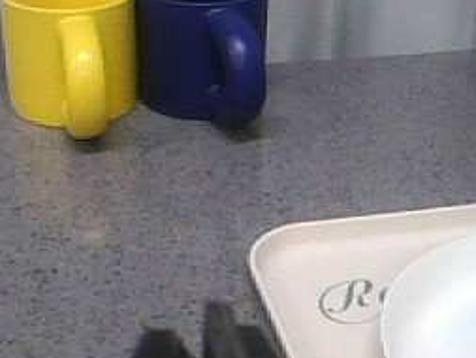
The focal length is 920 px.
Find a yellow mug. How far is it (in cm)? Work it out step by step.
Location: (68, 17)
Endpoints: (5, 57), (135, 50)
Size in pixels = √((135 - 5)² + (57 - 50)²) = 130 px
Actual size ≈ 8.4 cm
Distance from the camera = focal length × actual size / size in pixels = 920 × 8.4 / 130 = 59.4 cm
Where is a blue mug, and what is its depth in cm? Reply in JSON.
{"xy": [202, 12], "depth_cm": 57.1}
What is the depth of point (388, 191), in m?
0.53
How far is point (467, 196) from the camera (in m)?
0.52
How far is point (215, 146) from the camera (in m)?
0.58
